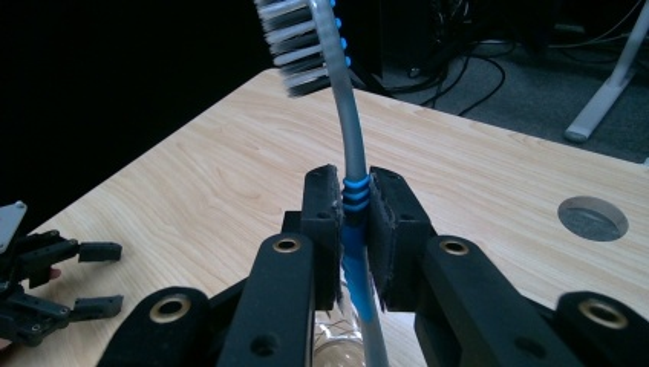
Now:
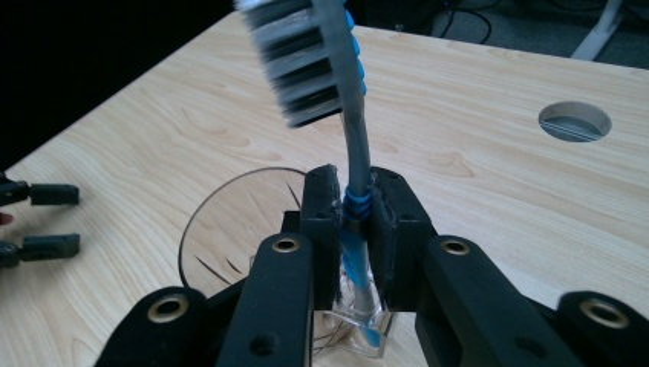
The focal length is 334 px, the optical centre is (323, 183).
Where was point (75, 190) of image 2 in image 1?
[119, 248]
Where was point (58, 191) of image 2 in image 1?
[104, 249]
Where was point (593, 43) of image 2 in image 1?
[605, 97]
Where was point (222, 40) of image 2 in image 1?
[255, 99]
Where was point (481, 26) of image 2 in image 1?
[495, 73]
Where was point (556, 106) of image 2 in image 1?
[574, 199]
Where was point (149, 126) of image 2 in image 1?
[186, 183]
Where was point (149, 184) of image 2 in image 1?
[186, 245]
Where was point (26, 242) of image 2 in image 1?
[77, 304]
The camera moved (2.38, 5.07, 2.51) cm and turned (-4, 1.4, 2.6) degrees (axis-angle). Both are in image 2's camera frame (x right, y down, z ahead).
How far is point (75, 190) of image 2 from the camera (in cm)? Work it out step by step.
Same point in image 1: (119, 248)
Lens distortion: small
Corrected for the turn = (119, 248) rotated by (4, -1.4, -2.6) degrees = (113, 234)
Parallax in y = 234 - 190 = 44 px
Pixels from centre = 234 - 183 = 51 px
Depth = (focal length · move down - pixels from centre · move ahead) / parallax = (334 · 5.07 - 51 · 2.51) / 44 = (1693.38 - 128.01) / 44 = 1565.37 / 44 = 35.6 cm
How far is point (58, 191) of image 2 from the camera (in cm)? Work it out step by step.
Same point in image 1: (104, 249)
Lens distortion: small
Corrected for the turn = (104, 249) rotated by (4, -1.4, -2.6) degrees = (98, 236)
Parallax in y = 236 - 191 = 45 px
Pixels from centre = 236 - 183 = 53 px
Depth = (focal length · move down - pixels from centre · move ahead) / parallax = (334 · 5.07 - 53 · 2.51) / 45 = (1693.38 - 133.03) / 45 = 1560.35 / 45 = 34.7 cm
